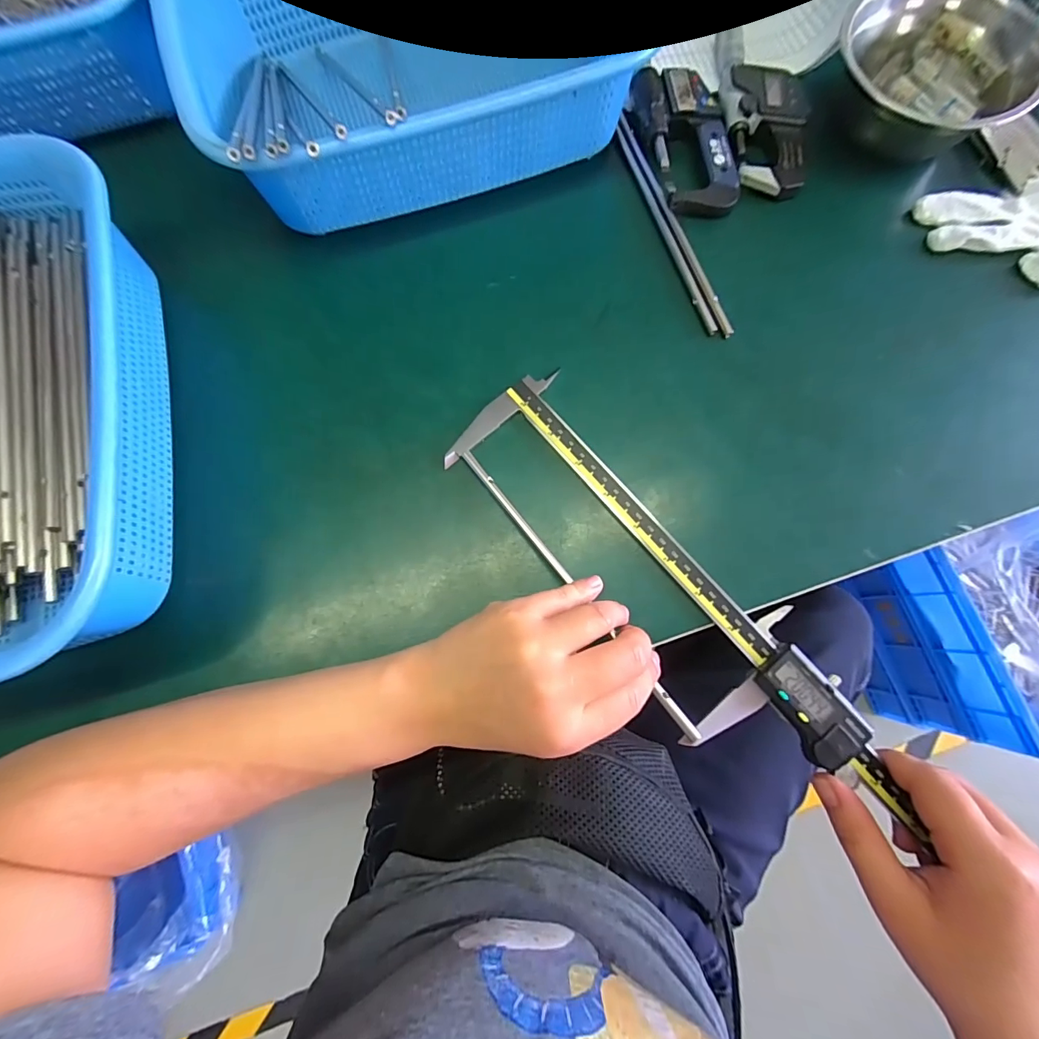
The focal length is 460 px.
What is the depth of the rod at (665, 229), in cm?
31.3
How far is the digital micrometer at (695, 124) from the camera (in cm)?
32.1
